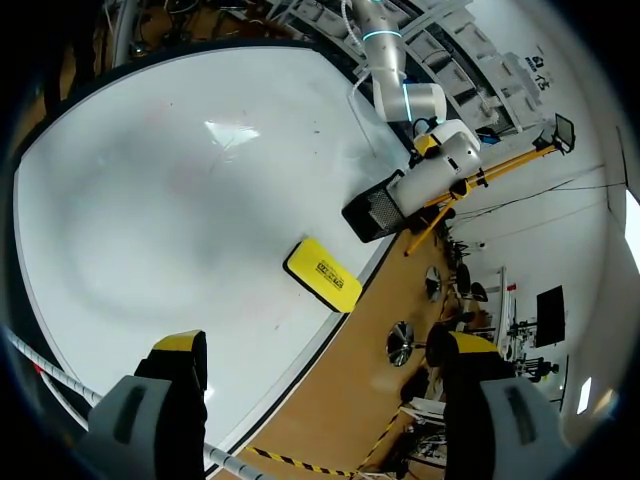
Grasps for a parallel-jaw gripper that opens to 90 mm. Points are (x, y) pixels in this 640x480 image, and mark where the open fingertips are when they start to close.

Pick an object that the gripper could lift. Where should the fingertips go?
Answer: [[296, 299], [330, 250]]

